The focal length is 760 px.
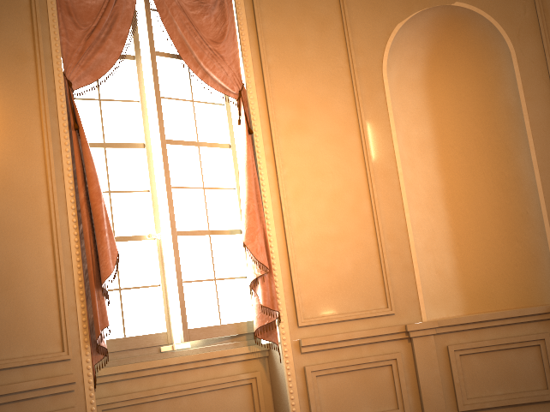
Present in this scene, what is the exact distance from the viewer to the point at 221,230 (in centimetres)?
521

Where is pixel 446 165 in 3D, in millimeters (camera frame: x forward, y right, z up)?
(5900, 1324, 311)

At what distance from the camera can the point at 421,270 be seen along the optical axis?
557 centimetres

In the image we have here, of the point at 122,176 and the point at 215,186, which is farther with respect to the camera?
the point at 215,186

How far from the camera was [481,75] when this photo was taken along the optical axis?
19.2 feet

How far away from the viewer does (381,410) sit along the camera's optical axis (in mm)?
5140

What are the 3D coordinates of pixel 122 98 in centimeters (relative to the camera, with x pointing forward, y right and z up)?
(507, -102, 72)

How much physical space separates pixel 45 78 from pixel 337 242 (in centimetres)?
221

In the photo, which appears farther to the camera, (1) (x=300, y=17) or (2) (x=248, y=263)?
(1) (x=300, y=17)

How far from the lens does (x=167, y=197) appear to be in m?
4.95

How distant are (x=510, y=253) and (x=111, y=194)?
294 centimetres

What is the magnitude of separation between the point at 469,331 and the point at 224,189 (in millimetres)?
1958

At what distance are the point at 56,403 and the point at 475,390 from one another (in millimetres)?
2784

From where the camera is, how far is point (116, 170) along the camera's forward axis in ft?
16.2

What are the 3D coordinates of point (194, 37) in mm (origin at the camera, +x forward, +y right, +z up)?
(5211, -557, 1159)

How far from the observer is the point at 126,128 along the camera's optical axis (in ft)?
16.5

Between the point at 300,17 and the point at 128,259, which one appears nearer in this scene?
the point at 128,259

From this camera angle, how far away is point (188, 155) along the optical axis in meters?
5.17

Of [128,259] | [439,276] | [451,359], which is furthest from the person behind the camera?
[439,276]

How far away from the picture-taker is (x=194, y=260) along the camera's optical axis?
5.02 metres

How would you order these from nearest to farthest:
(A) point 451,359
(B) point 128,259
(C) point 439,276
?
1. (B) point 128,259
2. (A) point 451,359
3. (C) point 439,276

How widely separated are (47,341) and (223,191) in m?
1.68

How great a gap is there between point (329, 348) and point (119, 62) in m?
2.34
